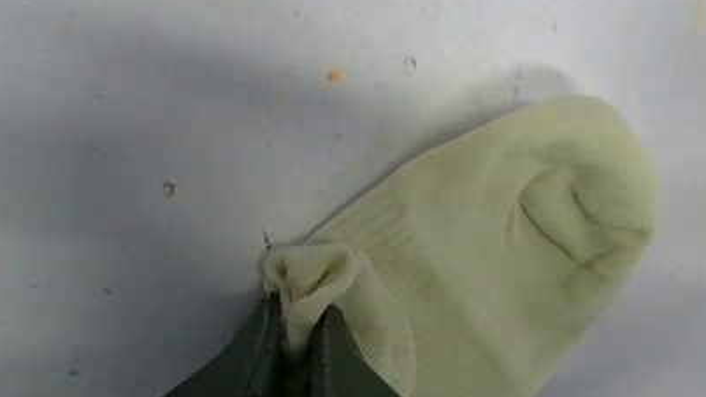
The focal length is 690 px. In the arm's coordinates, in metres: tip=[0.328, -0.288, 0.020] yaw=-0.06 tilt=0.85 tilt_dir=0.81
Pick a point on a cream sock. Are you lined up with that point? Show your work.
Cream sock: pixel (469, 267)
Spot straight below the gripper: (278, 304)
Error right in the picture ≈ 0.048 m
Error up in the picture ≈ 0.004 m
Picture right, in the arm's axes = (cos(yaw), sin(yaw)) = (cos(-0.06), sin(-0.06)) = (0.998, -0.060)
Picture up, in the arm's axes = (-sin(yaw), cos(yaw)) = (0.060, 0.998)
Move = error right * picture right + error up * picture up = 0.048 * (0.998, -0.060) + 0.004 * (0.060, 0.998) = (0.048, 0.001) m
Goal = tip + move = (0.328, -0.288) + (0.048, 0.001) = (0.376, -0.287) m
Length of the move = sqrt(0.048^2 + 0.001^2) = 0.048 m
Lined up (within 0.02 m)? 0.048 >= 0.02, so no
